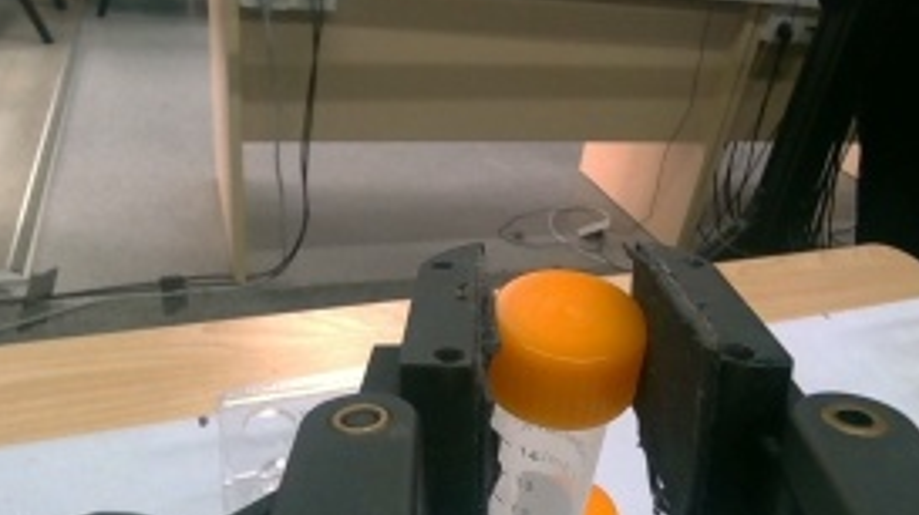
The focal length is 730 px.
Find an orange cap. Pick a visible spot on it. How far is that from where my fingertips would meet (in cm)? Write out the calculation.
Where the fingertips would meet: pixel (548, 309), depth ≈ 11.2 cm
Orange cap: pixel (567, 365), depth ≈ 9.6 cm
Forward = object depth − fingertip depth = 9.6 − 11.2 = -1.6 cm
Right of the fingertips ≈ 0.1 cm
Down from the fingertips ≈ 0.7 cm
Distance = √(forward² + right² + down²) = √((-1.6)² + 0.1² + 0.7²) = 1.7 cm
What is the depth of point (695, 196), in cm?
189.2
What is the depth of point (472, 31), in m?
1.466
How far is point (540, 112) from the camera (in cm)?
161.5
